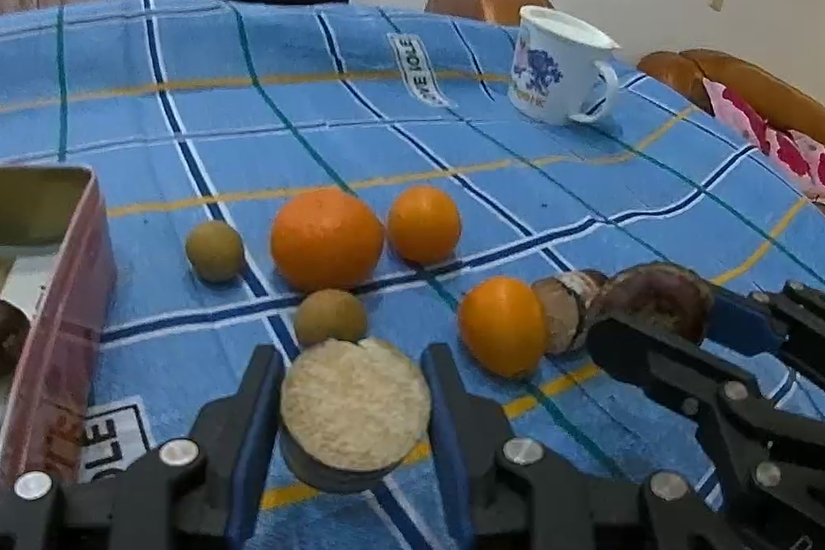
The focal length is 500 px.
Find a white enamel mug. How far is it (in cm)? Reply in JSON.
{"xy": [560, 73], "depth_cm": 41.0}
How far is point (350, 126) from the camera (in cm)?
35.1
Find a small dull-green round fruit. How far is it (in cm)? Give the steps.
Pixel: (214, 248)
Edge pixels: (214, 220), (214, 283)
Span in the image = 283 - 220 = 63 px
Actual span ≈ 2.6 cm
Depth = focal length × actual span / span in the image = 500 × 2.6 / 63 = 20.6 cm
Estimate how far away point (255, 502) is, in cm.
7.9
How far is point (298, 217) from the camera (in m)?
0.198
